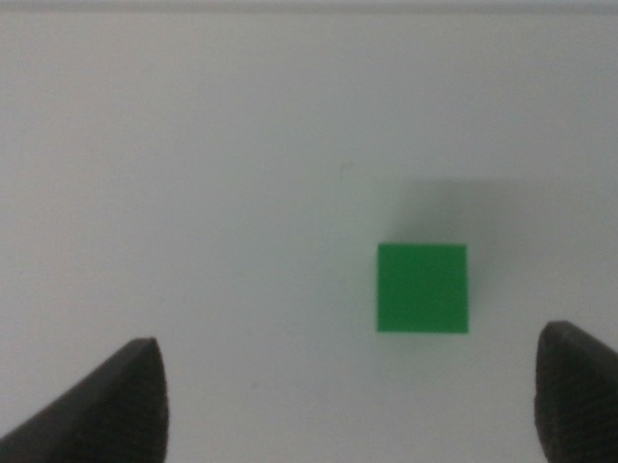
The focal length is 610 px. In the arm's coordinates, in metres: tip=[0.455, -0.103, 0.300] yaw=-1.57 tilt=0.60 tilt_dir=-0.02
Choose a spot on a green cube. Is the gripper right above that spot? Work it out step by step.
Green cube: at (422, 288)
Going straight down, the gripper lands at: (342, 371)
Error right in the picture ≈ 0.043 m
Error up in the picture ≈ 0.043 m
Picture right, in the arm's axes = (cos(yaw), sin(yaw)) = (cos(-1.57), sin(-1.57)) = (0.001, -1.000)
Picture up, in the arm's axes = (-sin(yaw), cos(yaw)) = (1.000, 0.001)
Move = error right × picture right + error up × picture up = 0.043 × (0.001, -1.000) + 0.043 × (1.000, 0.001) = (0.043, -0.043) m
Goal = tip + move = (0.455, -0.103) + (0.043, -0.043) = (0.498, -0.146) m
Length of the move = √(0.043² + (-0.043)²) = 0.061 m
Lined up (within 0.02 m)? 0.061 ≥ 0.02, so no
